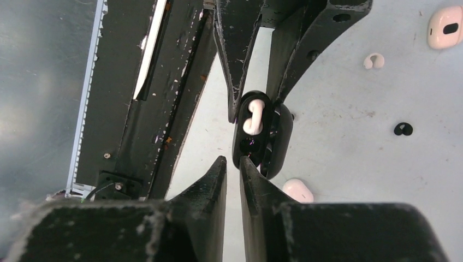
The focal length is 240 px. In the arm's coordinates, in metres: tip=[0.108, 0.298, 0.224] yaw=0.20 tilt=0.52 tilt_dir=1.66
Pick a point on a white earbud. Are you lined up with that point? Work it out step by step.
White earbud: at (253, 126)
Going straight down, the gripper lands at: (230, 138)
Error right in the image: about 0.017 m
Error up in the image: about 0.012 m
Image right, in the arm's axes = (cos(yaw), sin(yaw)) = (cos(0.20), sin(0.20)) = (0.980, 0.199)
Image up, in the arm's axes = (-sin(yaw), cos(yaw)) = (-0.199, 0.980)
Move = error right * image right + error up * image up = 0.017 * (0.980, 0.199) + 0.012 * (-0.199, 0.980) = (0.014, 0.015) m
Goal = tip + move = (0.108, 0.298) + (0.014, 0.015) = (0.122, 0.313) m
Distance to move = sqrt(0.014^2 + 0.015^2) = 0.021 m
Lined up (within 0.02 m)? 0.021 >= 0.02, so no
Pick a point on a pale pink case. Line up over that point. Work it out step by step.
Pale pink case: at (444, 29)
Going straight down, the gripper lands at: (230, 138)
Error right in the image: about 0.300 m
Error up in the image: about 0.082 m
Image right, in the arm's axes = (cos(yaw), sin(yaw)) = (cos(0.20), sin(0.20)) = (0.980, 0.199)
Image up, in the arm's axes = (-sin(yaw), cos(yaw)) = (-0.199, 0.980)
Move = error right * image right + error up * image up = 0.300 * (0.980, 0.199) + 0.082 * (-0.199, 0.980) = (0.278, 0.140) m
Goal = tip + move = (0.108, 0.298) + (0.278, 0.140) = (0.386, 0.438) m
Distance to move = sqrt(0.278^2 + 0.140^2) = 0.311 m
Lined up to begin with (within 0.02 m)? 0.311 >= 0.02, so no
